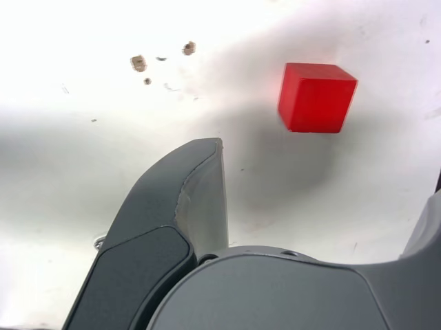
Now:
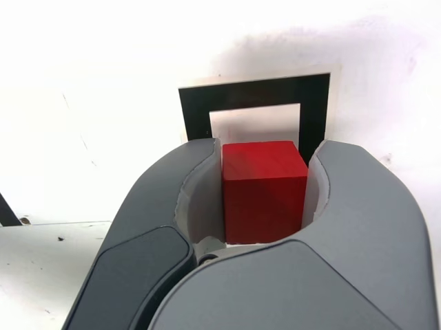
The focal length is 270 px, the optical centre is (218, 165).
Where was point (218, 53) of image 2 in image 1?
out of view
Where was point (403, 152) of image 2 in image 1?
out of view
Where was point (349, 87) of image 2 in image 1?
out of view
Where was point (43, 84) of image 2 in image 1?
out of view
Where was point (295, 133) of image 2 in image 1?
out of view
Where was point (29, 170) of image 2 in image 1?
out of view
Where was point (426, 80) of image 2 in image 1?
out of view
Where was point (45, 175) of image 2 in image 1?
out of view
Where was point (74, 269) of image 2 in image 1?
out of view
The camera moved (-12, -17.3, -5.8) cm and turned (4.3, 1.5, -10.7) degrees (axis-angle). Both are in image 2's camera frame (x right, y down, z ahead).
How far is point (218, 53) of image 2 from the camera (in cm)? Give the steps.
Same point in image 1: out of view, so can't triangulate
Depth ≈ 16.5 cm
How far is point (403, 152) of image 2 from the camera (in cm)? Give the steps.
Same point in image 1: out of view, so can't triangulate
Depth ≈ 19.5 cm
